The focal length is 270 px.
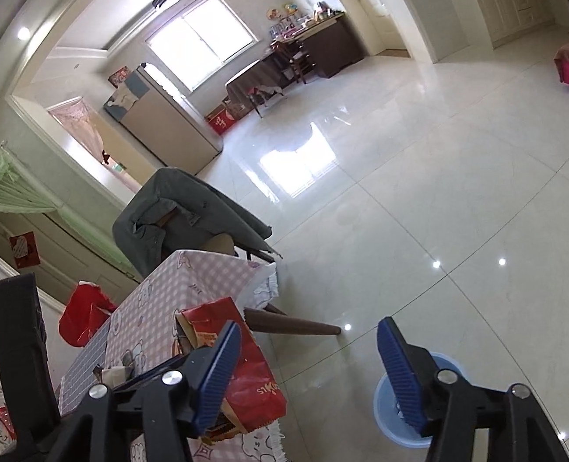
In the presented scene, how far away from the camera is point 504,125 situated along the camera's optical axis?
41.22 inches

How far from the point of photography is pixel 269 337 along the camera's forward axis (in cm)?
117.4

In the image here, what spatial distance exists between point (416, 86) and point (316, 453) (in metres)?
2.472

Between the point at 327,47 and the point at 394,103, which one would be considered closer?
the point at 394,103

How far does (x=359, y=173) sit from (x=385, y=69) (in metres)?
1.760

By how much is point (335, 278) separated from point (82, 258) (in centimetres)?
227.1

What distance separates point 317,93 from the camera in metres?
2.901

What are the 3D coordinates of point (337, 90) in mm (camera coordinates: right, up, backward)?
(541, 1536, -2606)

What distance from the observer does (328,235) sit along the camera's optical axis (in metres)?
1.350

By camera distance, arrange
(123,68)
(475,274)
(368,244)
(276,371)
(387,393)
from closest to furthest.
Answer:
(387,393), (475,274), (276,371), (368,244), (123,68)

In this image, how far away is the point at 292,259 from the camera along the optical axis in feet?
4.623

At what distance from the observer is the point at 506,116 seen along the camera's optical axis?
107.3cm

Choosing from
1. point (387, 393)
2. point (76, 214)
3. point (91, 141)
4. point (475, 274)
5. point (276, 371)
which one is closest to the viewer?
point (387, 393)

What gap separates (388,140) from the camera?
1556 millimetres

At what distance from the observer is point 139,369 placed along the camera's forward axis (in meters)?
0.393

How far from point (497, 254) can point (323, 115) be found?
6.660 feet

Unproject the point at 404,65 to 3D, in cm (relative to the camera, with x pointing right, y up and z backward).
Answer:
(117.9, 174.8, -220.0)

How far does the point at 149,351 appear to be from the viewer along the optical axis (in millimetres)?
403

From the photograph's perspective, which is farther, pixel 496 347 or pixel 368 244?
pixel 368 244

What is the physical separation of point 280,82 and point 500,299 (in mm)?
3896

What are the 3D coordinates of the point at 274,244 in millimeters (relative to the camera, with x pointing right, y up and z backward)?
(-58, -80, -1575)

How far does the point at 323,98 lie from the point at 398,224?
82.39 inches

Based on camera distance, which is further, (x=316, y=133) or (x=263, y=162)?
(x=263, y=162)
